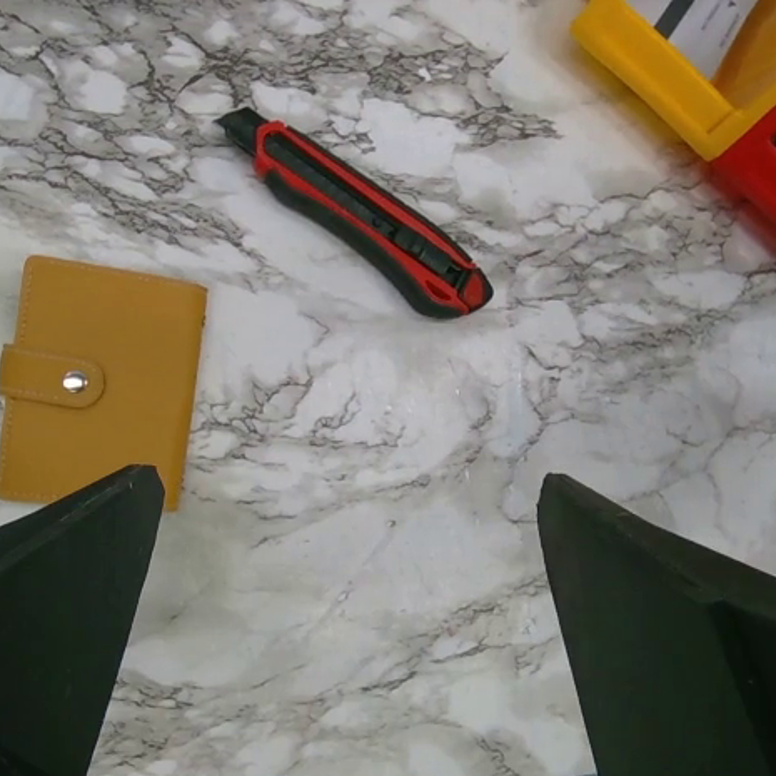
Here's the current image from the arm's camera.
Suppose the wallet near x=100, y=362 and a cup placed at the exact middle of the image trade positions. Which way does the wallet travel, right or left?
right
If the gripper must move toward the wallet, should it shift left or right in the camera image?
left
